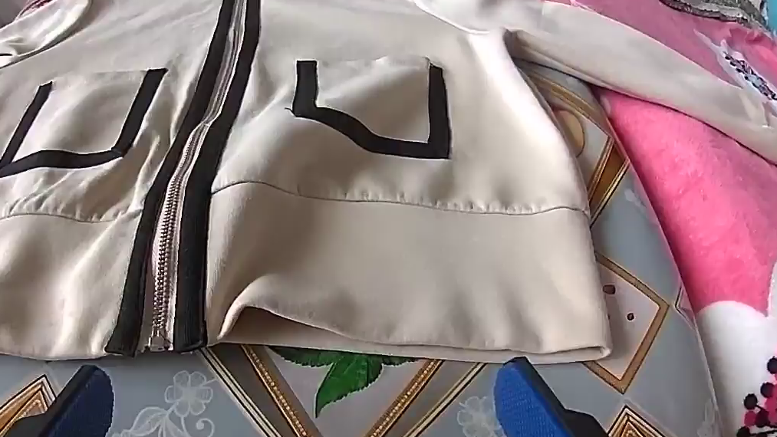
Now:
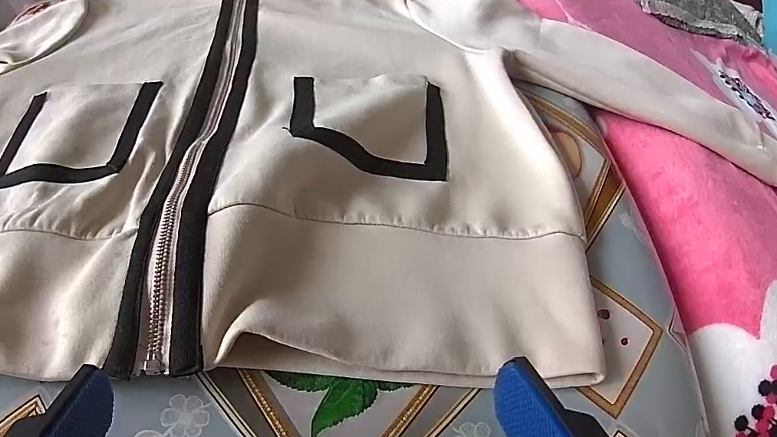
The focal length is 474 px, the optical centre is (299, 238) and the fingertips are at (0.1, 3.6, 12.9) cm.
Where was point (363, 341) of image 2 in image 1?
[367, 316]
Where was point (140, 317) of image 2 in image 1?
[145, 295]
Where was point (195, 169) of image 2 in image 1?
[199, 150]
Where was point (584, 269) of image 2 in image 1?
[589, 244]
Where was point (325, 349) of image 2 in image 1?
[329, 324]
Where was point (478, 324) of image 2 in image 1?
[482, 299]
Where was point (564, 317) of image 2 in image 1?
[569, 292]
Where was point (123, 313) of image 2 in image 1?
[128, 291]
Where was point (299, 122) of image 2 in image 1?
[302, 103]
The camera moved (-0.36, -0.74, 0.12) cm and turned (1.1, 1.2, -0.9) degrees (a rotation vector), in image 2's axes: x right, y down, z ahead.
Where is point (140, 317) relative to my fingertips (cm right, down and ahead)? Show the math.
In image 1: (145, 295)
Lens distortion: too large to triangulate
Depth by eye ~ 21.6 cm
Right of the camera ~ -7.6 cm
Down from the camera ~ 3.8 cm
Offset = (right, down, depth) - fingertips = (-7.6, 3.8, 21.6) - (0.1, 3.6, 12.9) = (-7.7, 0.2, 8.7) cm
Would the fingertips close on that exact spot? no
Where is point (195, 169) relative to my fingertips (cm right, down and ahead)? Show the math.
In image 1: (199, 150)
Lens distortion: too large to triangulate
Depth by eye ~ 28.4 cm
Right of the camera = (x - centre x) * depth / focal length = (195 - 299) * 28.4 / 474 = -6.2 cm
Down from the camera = (y - centre y) * depth / focal length = (169 - 238) * 28.4 / 474 = -4.1 cm
Offset = (right, down, depth) - fingertips = (-6.2, -4.1, 28.4) - (0.1, 3.6, 12.9) = (-6.3, -7.7, 15.5) cm
Would the fingertips close on that exact spot? no
